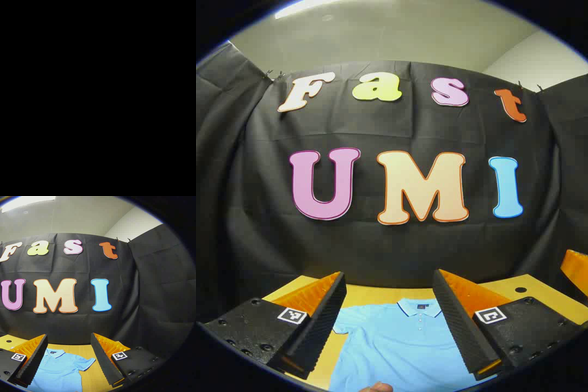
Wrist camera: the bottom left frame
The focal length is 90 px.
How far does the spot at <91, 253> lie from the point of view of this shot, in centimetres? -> Approx. 82 centimetres.
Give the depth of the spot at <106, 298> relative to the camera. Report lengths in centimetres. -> Approx. 76 centimetres.
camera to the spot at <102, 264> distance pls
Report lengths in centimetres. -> Approx. 83 centimetres.
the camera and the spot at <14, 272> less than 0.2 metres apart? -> No.
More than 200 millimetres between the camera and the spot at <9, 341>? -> Yes.
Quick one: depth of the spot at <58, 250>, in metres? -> Approx. 0.70 metres.
